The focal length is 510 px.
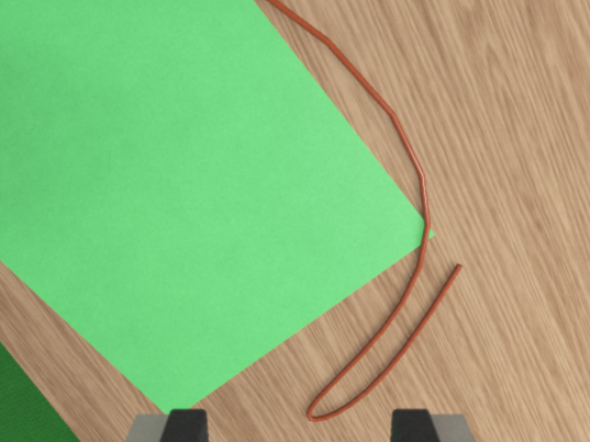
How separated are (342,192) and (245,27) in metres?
0.098

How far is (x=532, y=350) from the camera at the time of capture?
30.6 cm

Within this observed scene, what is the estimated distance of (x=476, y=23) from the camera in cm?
25.0

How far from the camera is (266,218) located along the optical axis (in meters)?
0.282

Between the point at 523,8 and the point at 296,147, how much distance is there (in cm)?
12.9

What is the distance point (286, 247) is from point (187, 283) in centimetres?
6.3

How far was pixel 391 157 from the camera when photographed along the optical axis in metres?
0.271

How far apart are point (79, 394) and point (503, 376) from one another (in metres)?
0.269

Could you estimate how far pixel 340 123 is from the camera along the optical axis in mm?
265

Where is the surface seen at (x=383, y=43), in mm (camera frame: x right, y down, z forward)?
(44, -88, 253)

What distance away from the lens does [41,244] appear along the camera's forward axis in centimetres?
28.9

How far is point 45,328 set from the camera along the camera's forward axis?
0.307 meters

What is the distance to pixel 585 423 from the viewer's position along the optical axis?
0.322m

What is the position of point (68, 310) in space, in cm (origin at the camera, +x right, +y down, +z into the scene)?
(-13.7, 5.4, 30.2)

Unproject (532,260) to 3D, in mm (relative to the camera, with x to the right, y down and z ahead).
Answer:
(135, 22, 288)

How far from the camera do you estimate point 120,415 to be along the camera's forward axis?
0.326 m
